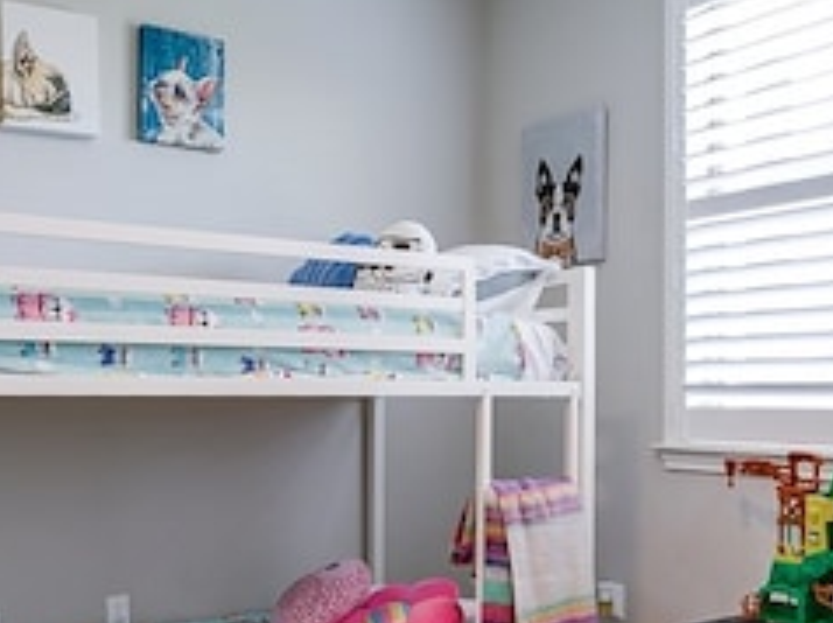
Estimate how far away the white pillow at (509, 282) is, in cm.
307.6
